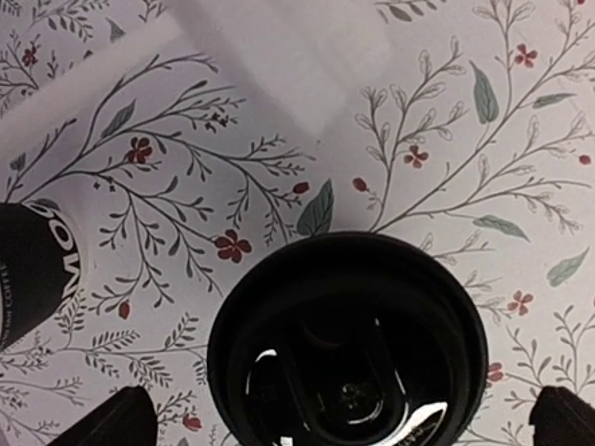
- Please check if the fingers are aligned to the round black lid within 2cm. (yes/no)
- Yes
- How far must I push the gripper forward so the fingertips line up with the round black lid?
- 2.8cm
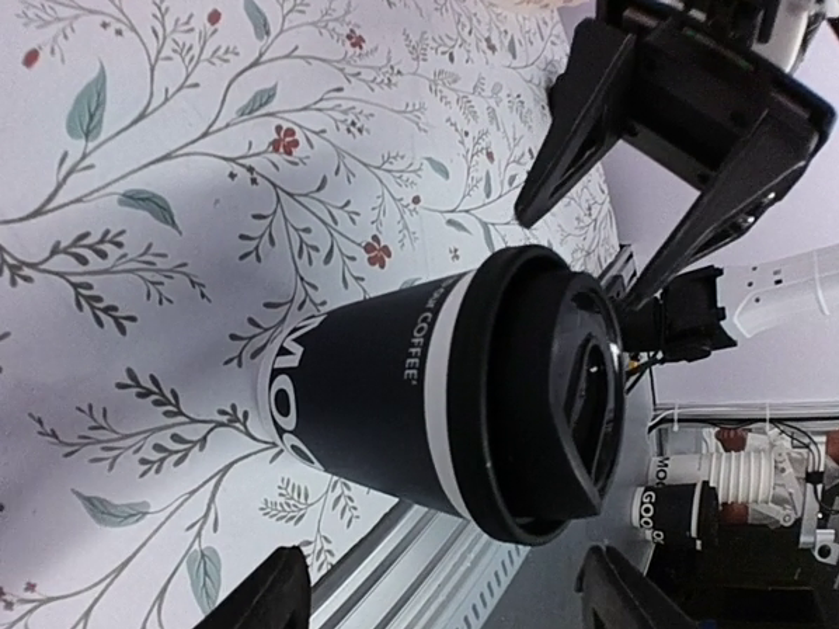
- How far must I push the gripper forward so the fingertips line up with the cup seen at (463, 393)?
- 2.5cm
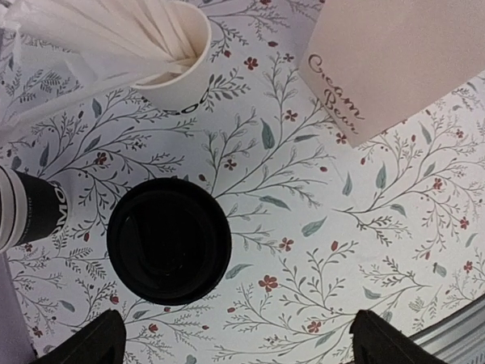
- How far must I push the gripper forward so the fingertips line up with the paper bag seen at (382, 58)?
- 12.7cm
